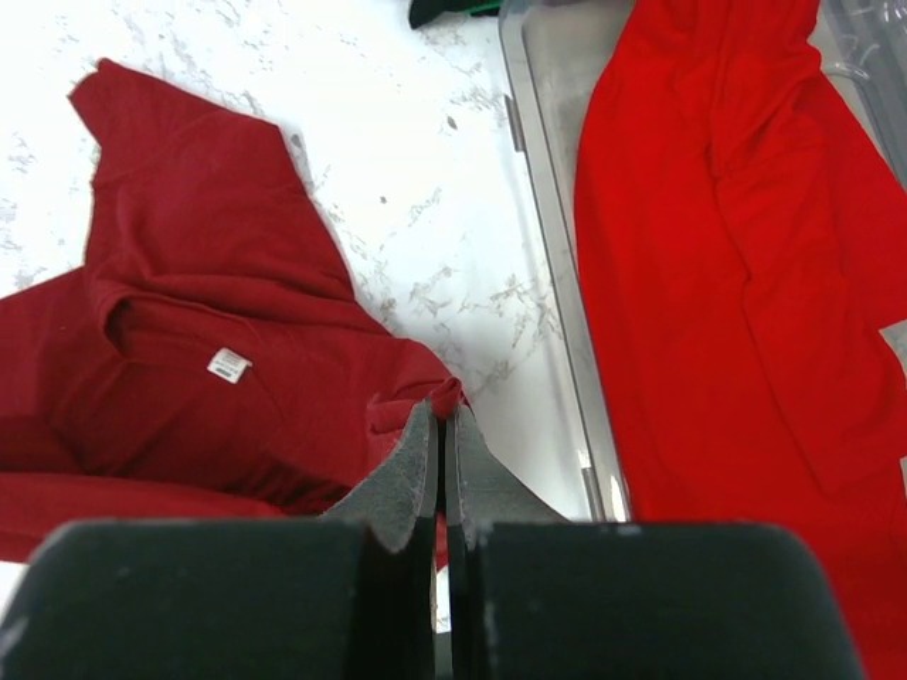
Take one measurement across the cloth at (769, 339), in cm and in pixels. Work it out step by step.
Physical span ≈ 17.0 cm
Edges: (594, 339), (882, 339)
Apparent span = 882 − 594 = 288 px
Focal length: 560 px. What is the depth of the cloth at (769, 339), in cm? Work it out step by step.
Distance from the camera = focal length × physical span / apparent span = 560 × 17.0 / 288 = 33.1 cm
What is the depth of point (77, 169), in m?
0.483
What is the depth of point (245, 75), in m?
0.471
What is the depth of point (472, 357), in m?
0.393
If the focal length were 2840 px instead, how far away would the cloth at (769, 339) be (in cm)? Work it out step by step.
Distance from the camera = focal length × physical span / apparent span = 2840 × 17.0 / 288 = 167.6 cm
